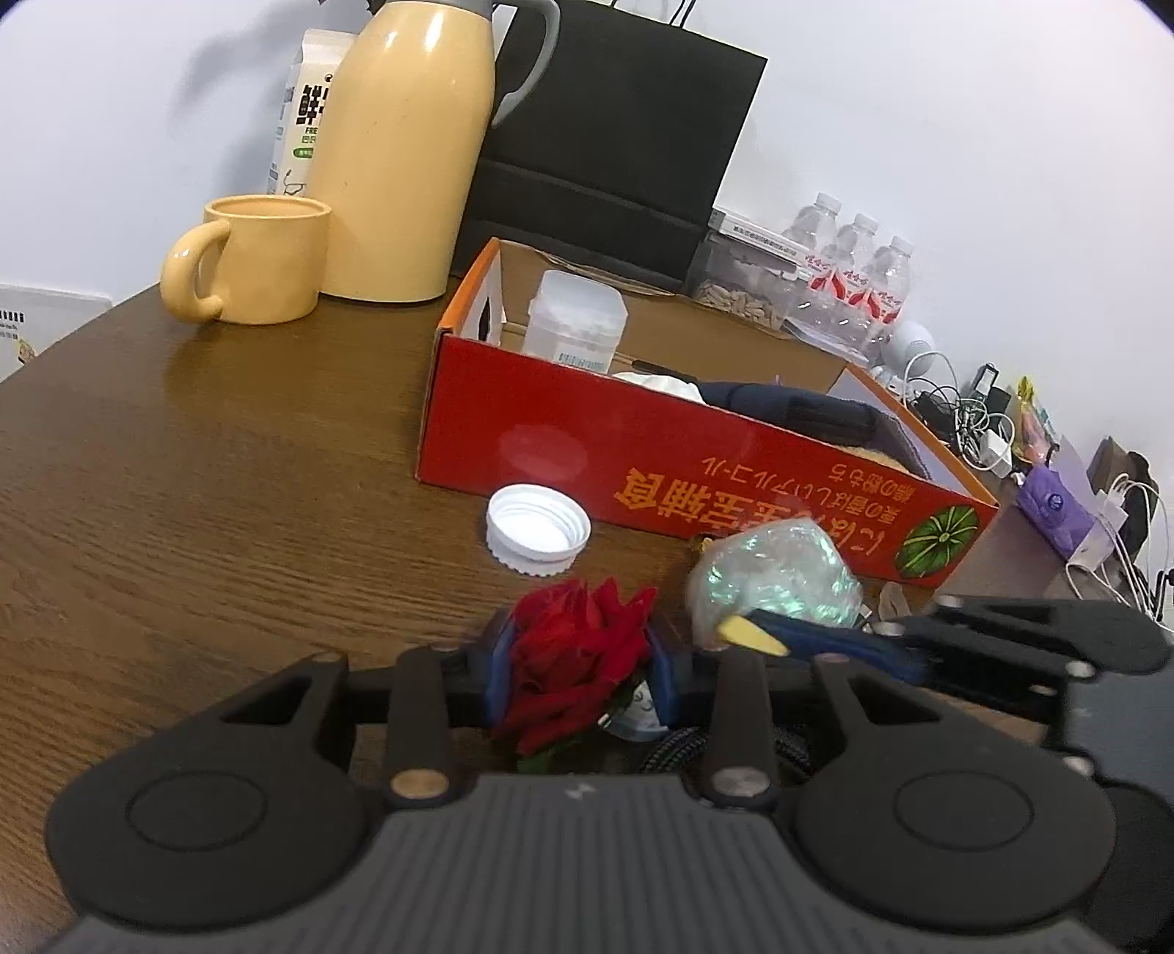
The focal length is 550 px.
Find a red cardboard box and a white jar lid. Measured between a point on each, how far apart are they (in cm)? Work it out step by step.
Red cardboard box: pixel (661, 470), depth ≈ 23.1 cm
White jar lid: pixel (538, 530), depth ≈ 20.6 cm
Offset across the image ≈ 5.5 cm
Depth offset = 23.1 - 20.6 = 2.5 cm
Total distance = √(offset across the image² + depth offset²) = √(5.5² + 2.5²) = 6.0 cm
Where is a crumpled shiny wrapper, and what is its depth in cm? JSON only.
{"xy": [778, 580], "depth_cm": 17.6}
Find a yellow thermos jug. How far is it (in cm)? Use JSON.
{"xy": [408, 147], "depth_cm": 32.7}
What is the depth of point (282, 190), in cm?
39.3
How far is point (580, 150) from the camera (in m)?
0.460
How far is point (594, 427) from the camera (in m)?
0.216
